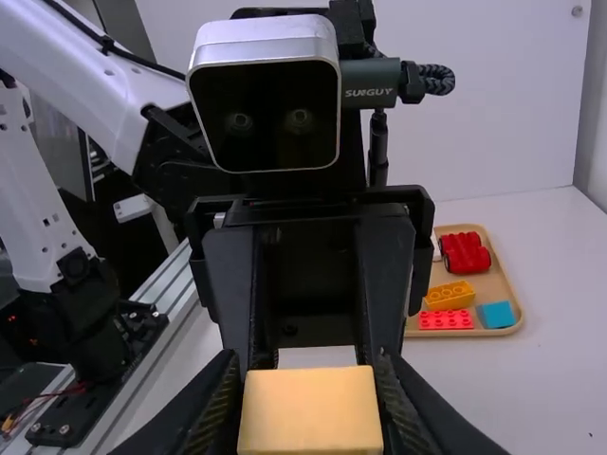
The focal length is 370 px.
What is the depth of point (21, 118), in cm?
33.5
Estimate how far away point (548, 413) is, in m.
0.349
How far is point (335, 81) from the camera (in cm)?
9.7
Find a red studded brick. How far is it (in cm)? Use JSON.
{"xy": [446, 320], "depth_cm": 46.5}
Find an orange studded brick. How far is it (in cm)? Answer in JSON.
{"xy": [450, 294], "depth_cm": 49.2}
